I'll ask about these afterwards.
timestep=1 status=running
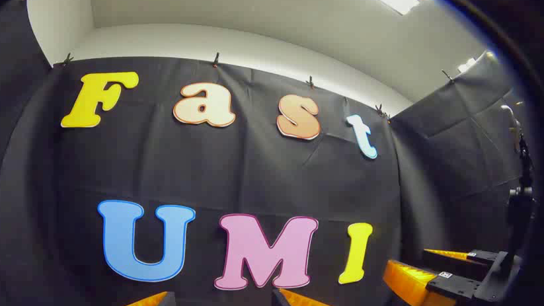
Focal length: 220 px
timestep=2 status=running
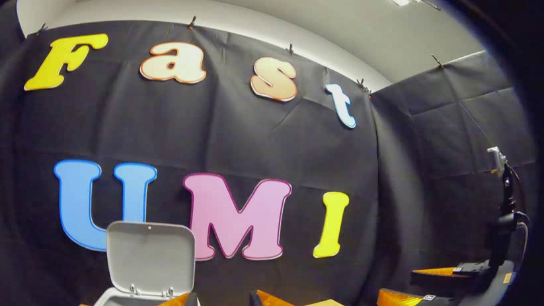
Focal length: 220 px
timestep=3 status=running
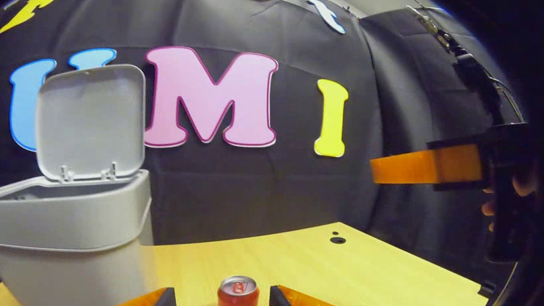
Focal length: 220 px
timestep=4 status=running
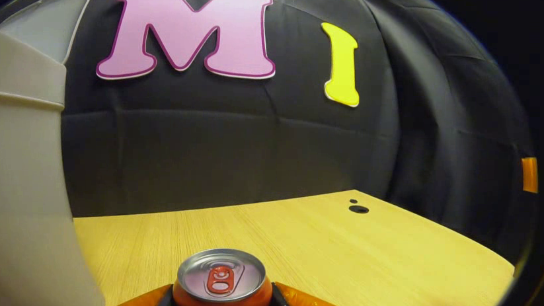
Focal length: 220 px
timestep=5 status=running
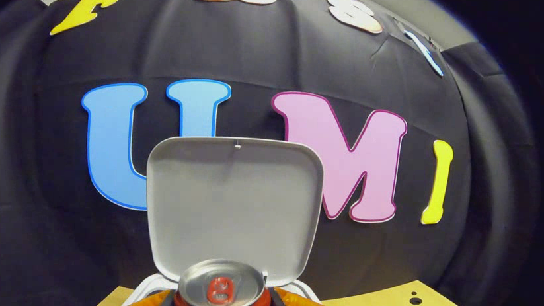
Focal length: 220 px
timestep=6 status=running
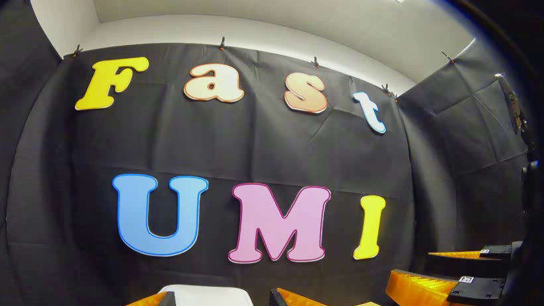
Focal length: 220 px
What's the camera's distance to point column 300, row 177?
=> 75.9 cm
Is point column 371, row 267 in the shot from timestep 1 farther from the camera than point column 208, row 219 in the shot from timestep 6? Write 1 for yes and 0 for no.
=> 1
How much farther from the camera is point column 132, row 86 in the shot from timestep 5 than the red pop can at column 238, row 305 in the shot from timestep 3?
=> 12.9 cm
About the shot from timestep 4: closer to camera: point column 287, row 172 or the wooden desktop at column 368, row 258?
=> The wooden desktop at column 368, row 258
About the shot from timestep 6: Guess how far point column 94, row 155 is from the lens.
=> 56.8 cm
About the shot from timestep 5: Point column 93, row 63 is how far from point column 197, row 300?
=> 57.6 cm
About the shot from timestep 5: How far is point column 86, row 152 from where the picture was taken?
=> 33.4 cm
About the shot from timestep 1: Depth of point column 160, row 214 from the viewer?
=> 57.2 cm
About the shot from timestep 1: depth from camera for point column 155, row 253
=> 52.7 cm
